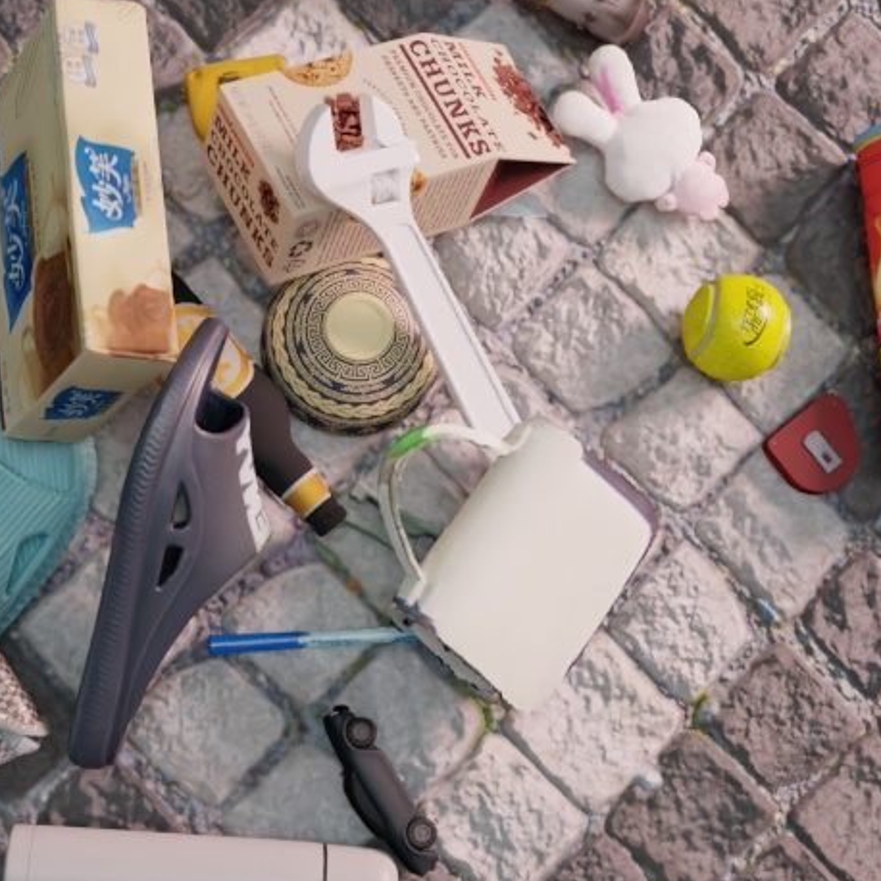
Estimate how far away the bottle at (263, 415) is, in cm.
105.0
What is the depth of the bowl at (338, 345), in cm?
106.2
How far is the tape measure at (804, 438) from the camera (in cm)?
110.8
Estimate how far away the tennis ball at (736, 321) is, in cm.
108.7
